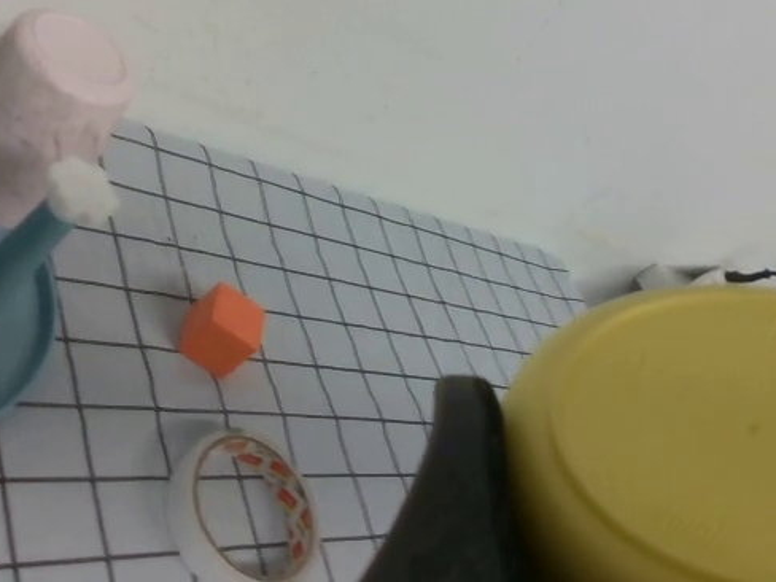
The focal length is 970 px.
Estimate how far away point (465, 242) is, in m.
0.949
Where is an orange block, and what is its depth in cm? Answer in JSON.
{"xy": [221, 331], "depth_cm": 56.3}
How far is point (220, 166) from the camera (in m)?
0.719
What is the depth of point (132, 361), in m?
0.541
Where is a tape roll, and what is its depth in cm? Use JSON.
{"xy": [250, 450], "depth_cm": 55.5}
